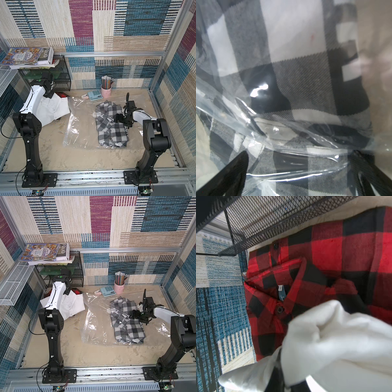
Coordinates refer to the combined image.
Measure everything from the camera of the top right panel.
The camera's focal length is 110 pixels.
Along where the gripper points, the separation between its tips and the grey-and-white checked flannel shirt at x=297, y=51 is 16 mm.
